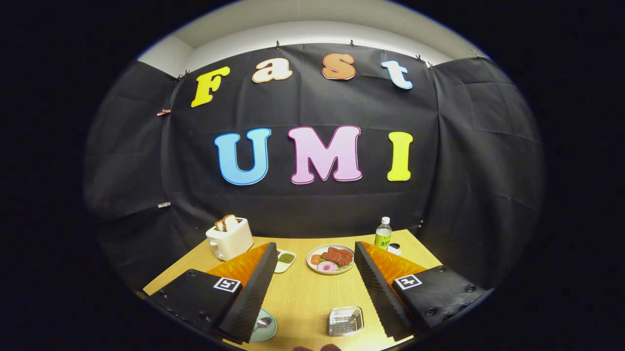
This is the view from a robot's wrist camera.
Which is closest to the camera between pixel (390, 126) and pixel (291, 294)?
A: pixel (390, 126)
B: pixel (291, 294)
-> B
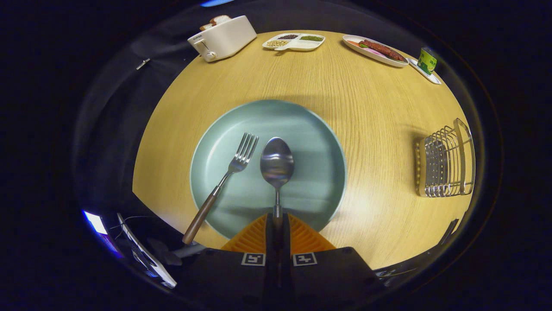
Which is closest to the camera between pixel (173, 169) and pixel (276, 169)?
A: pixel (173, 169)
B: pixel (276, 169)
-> B
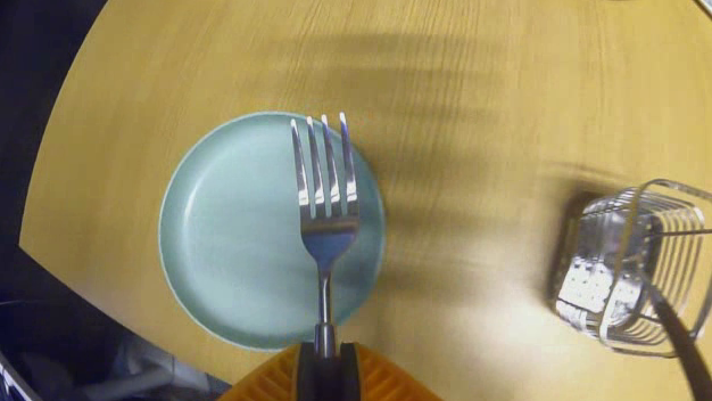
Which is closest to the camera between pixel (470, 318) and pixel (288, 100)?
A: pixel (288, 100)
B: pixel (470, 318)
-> B
